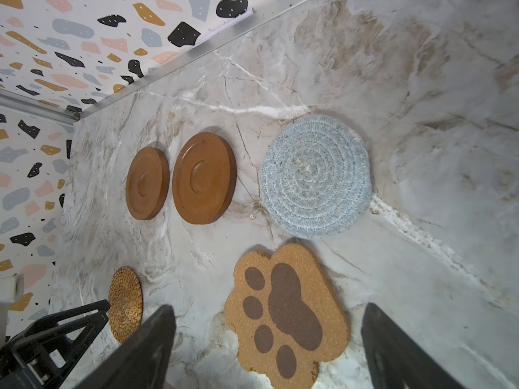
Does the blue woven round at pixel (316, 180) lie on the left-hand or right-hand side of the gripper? right
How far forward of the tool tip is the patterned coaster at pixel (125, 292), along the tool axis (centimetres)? Close to 18.3 cm.
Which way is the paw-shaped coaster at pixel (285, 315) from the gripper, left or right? From what I can see, right.
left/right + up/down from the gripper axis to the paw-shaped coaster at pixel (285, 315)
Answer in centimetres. The gripper should go 1.4 cm right and 9.4 cm down.
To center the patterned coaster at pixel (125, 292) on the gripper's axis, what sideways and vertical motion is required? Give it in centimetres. Aligning the claw with the patterned coaster at pixel (125, 292) in the tool frame takes 22.9 cm left and 20.5 cm down.
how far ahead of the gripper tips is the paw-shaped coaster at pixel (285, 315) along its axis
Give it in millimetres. Around 68 mm to go.
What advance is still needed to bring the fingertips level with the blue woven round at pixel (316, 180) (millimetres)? About 116 mm along the axis.
